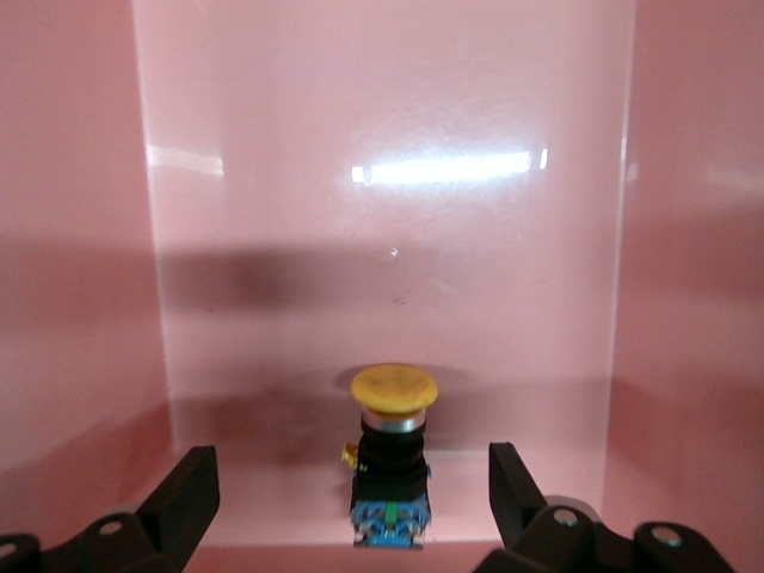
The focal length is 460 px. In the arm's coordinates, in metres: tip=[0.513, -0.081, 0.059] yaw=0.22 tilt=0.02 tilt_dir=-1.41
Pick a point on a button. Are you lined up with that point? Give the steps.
Button: pixel (393, 458)
Where the gripper would land: (359, 413)
Offset right in the picture: about 0.015 m
Offset up in the picture: about -0.021 m
Picture right, in the arm's axes = (cos(yaw), sin(yaw)) = (cos(0.22), sin(0.22)) = (0.976, 0.218)
Picture up, in the arm's axes = (-sin(yaw), cos(yaw)) = (-0.218, 0.976)
Move = offset right * picture right + offset up * picture up = 0.015 * (0.976, 0.218) + (-0.021) * (-0.218, 0.976) = (0.019, -0.017) m
New position = tip + move = (0.513, -0.081) + (0.019, -0.017) = (0.532, -0.098) m
Distance to move = sqrt(0.019^2 + (-0.017)^2) = 0.025 m
Lined up (within 0.02 m)? 0.025 >= 0.02, so no
